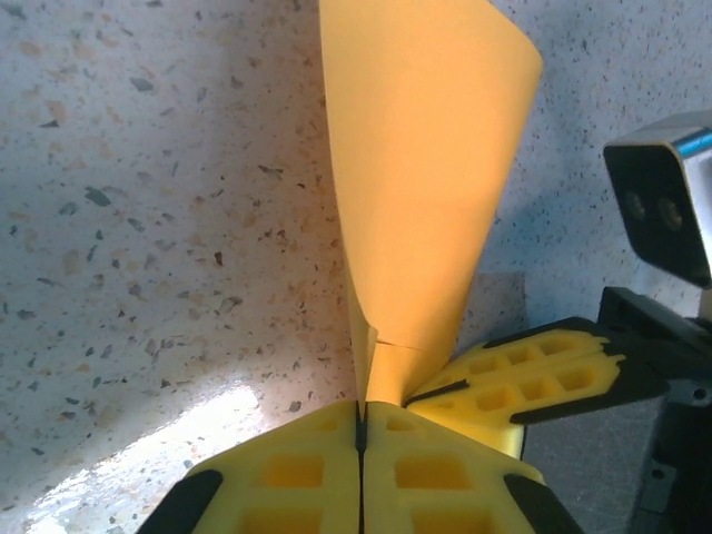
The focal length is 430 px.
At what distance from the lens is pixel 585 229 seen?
0.20m

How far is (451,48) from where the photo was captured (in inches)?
5.04

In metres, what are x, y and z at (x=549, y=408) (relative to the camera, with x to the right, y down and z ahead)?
(0.051, 0.038, 0.113)

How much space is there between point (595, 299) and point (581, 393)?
109 millimetres

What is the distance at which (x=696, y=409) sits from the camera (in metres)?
0.11

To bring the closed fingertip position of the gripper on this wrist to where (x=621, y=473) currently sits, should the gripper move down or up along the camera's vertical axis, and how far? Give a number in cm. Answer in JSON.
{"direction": "down", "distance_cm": 1.9}

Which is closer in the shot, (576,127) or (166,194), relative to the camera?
(166,194)

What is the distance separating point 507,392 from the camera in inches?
4.99

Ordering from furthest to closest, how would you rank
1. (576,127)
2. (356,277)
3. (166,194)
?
1. (576,127)
2. (356,277)
3. (166,194)

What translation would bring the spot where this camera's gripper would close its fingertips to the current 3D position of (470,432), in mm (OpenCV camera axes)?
(30, 11, 26)

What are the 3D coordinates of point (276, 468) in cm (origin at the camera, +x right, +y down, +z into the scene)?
(-1.3, 3.3, 6.9)

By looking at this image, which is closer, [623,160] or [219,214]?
[219,214]

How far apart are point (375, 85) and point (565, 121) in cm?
10.0

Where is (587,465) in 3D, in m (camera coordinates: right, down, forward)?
(0.060, 0.051, 0.111)

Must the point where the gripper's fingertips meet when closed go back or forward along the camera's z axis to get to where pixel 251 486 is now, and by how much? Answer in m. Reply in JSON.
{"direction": "back", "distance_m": 0.033}

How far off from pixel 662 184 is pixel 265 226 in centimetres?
10.6

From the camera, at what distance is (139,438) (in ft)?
0.34

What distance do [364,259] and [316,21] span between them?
65 millimetres

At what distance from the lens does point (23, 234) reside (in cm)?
8.6

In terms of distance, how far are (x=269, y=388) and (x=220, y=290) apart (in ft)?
0.10

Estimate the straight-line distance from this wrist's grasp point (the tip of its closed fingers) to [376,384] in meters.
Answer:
0.04

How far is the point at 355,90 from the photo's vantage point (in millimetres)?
119

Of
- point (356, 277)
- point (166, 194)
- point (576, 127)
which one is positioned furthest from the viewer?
point (576, 127)

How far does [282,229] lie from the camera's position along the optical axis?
116 mm

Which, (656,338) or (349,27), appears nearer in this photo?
(349,27)

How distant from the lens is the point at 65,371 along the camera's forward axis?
9.3cm
